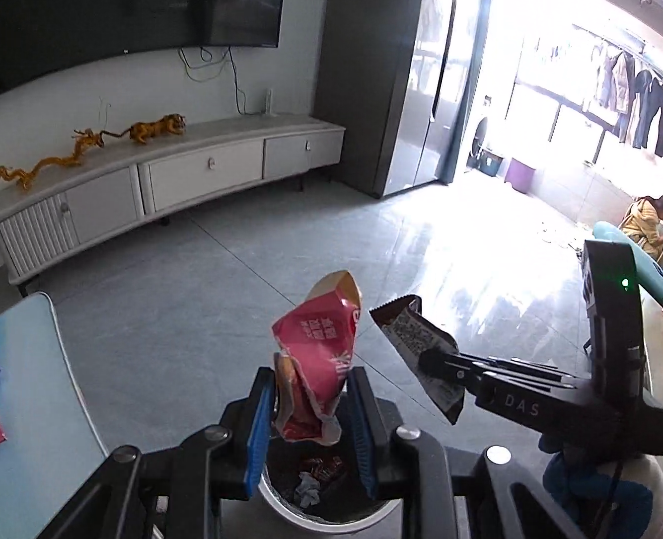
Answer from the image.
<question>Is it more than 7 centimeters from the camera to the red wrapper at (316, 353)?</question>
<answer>yep</answer>
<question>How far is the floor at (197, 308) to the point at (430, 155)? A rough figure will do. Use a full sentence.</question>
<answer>The distance of the floor at (197, 308) from the point at (430, 155) is about 181 centimeters.</answer>
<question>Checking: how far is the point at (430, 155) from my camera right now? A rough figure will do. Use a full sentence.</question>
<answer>The point at (430, 155) lies at roughly 197 centimeters from the camera.</answer>
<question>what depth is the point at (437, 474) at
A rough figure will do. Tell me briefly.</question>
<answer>The camera depth at the point at (437, 474) is 6 centimeters.</answer>
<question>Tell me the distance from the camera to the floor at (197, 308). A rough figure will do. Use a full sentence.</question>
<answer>By my estimate, the floor at (197, 308) is 90 centimeters from the camera.</answer>
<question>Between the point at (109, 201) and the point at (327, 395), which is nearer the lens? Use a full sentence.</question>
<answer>Of the point at (327, 395) and the point at (109, 201), nearest the camera position is the point at (327, 395).</answer>
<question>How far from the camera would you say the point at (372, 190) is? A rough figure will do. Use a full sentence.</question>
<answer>The estimated depth of the point at (372, 190) from the camera is 177 centimeters.</answer>
